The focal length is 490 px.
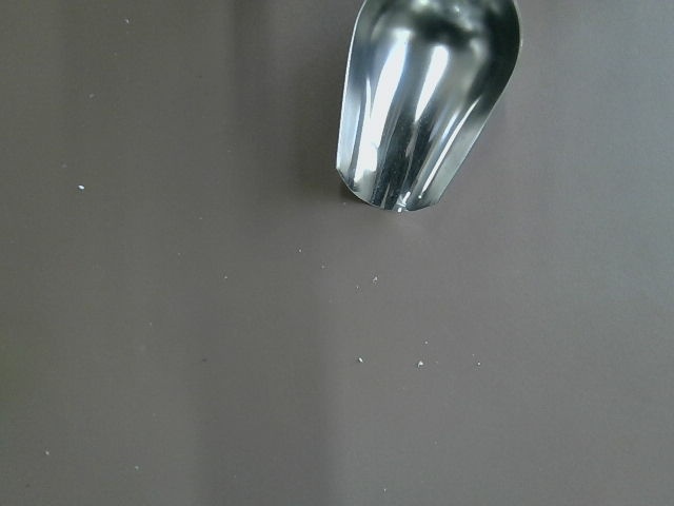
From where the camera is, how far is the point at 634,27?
0.311m

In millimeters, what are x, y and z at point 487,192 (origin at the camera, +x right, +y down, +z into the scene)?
(97, -39, 318)

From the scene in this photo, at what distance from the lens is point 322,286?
32.5 centimetres

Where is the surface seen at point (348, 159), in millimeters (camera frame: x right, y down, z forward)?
(6, -57, 304)

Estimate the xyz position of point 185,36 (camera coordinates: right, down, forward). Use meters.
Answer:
(-0.104, -0.146, 0.331)

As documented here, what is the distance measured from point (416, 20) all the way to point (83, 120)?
9.13 inches

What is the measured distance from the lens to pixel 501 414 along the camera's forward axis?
0.317 meters

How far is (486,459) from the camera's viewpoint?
0.318m

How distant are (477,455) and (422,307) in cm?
10.3

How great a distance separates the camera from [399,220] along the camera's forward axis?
0.321 metres

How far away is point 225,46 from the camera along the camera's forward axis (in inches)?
12.96

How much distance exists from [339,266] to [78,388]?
0.655 ft

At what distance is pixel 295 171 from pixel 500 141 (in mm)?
136

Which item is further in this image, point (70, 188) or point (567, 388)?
point (70, 188)

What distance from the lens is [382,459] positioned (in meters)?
0.322

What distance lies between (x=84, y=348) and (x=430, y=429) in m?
0.241

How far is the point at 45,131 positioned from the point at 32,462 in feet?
0.757

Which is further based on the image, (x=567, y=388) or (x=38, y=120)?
(x=38, y=120)

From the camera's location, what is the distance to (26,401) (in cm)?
33.8

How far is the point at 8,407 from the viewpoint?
339 mm

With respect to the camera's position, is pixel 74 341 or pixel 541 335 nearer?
pixel 541 335
